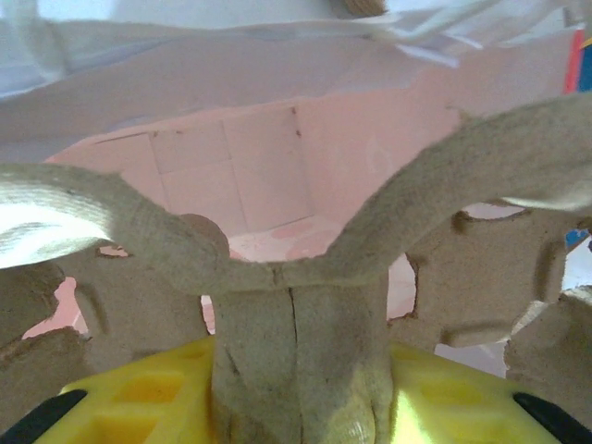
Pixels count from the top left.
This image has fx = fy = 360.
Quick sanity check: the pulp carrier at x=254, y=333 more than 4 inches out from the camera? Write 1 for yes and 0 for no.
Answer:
0
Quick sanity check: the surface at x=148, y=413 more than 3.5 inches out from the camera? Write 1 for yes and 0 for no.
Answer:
0
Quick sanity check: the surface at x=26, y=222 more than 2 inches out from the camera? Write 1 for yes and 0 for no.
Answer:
1
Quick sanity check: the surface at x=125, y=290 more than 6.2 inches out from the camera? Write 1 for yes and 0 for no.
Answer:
0
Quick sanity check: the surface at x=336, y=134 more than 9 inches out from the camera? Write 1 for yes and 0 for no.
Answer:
1
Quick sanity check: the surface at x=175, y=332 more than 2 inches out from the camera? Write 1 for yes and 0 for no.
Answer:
1
